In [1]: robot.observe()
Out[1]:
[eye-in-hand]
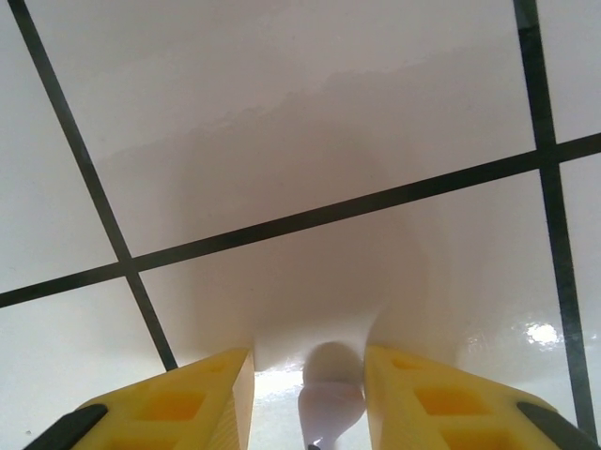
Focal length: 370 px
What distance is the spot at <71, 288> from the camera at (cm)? About 9.8 cm.
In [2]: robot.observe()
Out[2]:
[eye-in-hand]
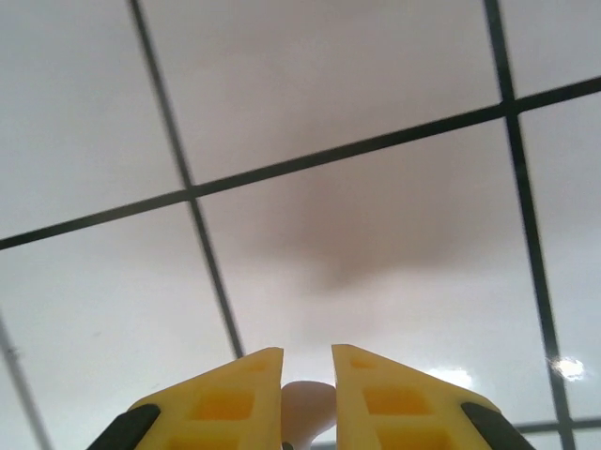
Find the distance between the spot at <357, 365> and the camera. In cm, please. Roughly 7.8 cm.
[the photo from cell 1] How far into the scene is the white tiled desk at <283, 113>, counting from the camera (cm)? Somewhere near 8.0 cm.
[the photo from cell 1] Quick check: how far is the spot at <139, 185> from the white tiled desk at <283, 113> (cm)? My estimate is 3.9 cm.
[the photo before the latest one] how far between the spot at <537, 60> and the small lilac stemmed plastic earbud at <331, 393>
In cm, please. Around 8.5 cm.
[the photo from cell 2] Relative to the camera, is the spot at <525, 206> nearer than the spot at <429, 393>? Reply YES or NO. NO
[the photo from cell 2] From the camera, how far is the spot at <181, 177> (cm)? Roughly 12.4 cm from the viewpoint.
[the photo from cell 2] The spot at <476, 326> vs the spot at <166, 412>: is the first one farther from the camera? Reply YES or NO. YES
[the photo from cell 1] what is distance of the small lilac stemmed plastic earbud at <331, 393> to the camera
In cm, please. I'd estimate 9.0 cm.
